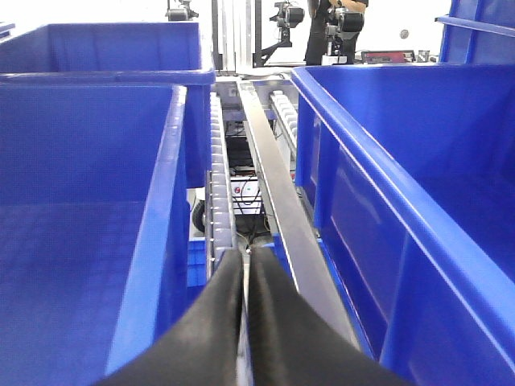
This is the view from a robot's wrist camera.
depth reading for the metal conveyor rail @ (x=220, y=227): 50.6 centimetres
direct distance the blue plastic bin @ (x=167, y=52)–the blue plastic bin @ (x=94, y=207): 52.8 centimetres
